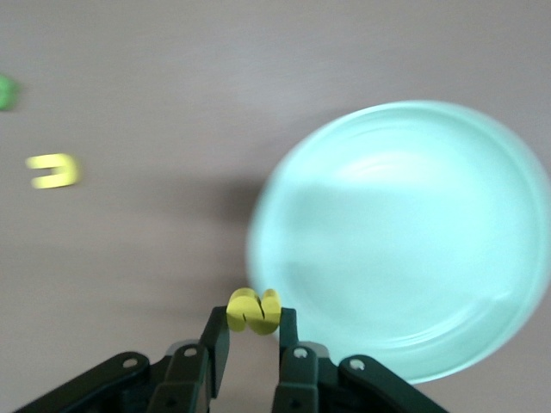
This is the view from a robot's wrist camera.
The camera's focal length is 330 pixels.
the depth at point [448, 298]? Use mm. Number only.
247
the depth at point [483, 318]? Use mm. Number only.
240
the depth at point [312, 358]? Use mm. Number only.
115
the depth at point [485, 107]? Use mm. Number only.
227
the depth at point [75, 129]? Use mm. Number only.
235
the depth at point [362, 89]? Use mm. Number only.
226
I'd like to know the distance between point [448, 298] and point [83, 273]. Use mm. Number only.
277
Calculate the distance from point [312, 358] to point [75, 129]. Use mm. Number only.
225
